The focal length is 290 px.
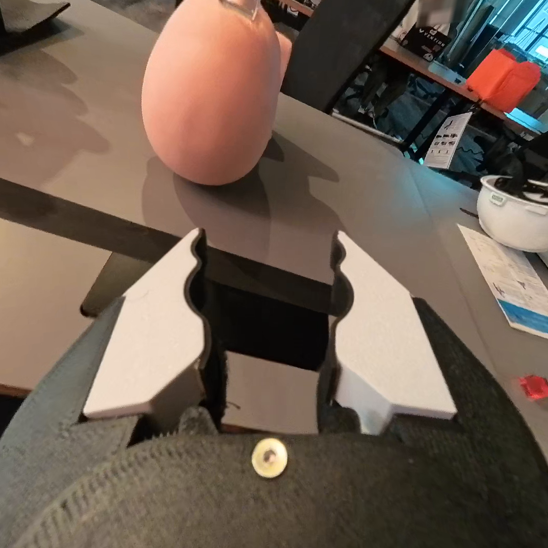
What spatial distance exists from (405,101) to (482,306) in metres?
4.833

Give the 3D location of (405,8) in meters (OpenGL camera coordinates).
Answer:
(0.303, 0.612, -0.635)

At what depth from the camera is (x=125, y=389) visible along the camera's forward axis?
0.066 m

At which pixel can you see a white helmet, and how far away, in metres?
(531, 219), 0.619 metres

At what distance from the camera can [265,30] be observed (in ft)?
0.949

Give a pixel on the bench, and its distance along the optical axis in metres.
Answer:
(23, 104), 0.362 metres

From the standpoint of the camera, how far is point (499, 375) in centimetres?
44.6

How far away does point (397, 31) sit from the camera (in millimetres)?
2378

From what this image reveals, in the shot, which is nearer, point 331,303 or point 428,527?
point 428,527

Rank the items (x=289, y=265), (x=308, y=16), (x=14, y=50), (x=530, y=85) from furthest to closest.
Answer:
1. (x=530, y=85)
2. (x=308, y=16)
3. (x=14, y=50)
4. (x=289, y=265)

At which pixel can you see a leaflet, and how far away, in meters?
[524,297], 0.618 meters

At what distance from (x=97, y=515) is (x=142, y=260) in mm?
290

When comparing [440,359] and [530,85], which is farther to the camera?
[530,85]

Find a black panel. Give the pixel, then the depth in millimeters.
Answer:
[264,312], 329 millimeters

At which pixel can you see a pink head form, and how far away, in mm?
(212,93), 276 mm

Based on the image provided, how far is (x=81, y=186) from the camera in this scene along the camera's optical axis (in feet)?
1.077

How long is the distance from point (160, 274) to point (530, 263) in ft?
3.071

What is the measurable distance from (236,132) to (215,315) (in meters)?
0.199

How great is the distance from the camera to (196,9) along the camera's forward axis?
10.35 inches

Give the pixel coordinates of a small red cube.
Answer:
(535, 387)

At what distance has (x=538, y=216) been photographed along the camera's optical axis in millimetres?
607

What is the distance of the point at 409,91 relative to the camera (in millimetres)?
4686

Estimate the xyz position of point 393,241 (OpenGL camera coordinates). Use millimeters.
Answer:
(216, 61, -520)
